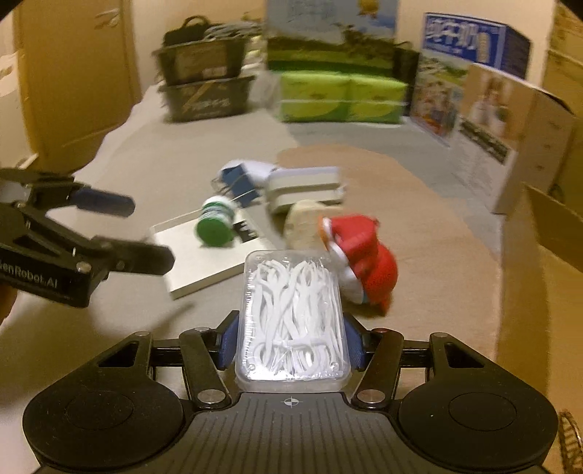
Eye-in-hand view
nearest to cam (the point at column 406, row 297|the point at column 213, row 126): the point at column 406, row 297
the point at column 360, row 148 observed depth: 15.2 in
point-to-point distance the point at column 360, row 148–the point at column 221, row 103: 11.6 in
